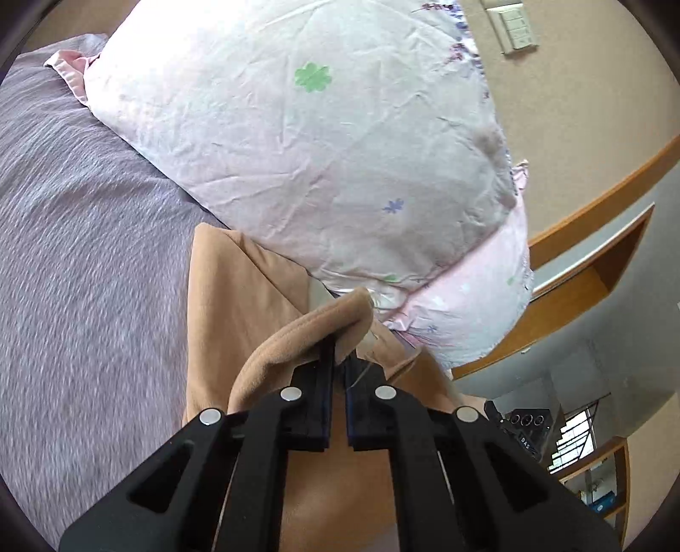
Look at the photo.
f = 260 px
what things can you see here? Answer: pillows, grey bedding, tan cloth, black gripper, wall switch, wooden shelf
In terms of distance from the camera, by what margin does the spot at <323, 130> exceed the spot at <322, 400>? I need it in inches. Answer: Around 3.6 inches, I think.
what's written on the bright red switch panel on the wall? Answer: the switch panel on the wall is actually a pale, whitish colour rather than red, and no writing can be made out on it.
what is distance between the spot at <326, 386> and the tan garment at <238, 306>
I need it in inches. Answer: The distance is about 4.4 inches.
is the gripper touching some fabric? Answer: yes, its jaws are pinching a fold of the fabric.
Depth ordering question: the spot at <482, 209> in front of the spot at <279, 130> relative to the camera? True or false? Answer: False
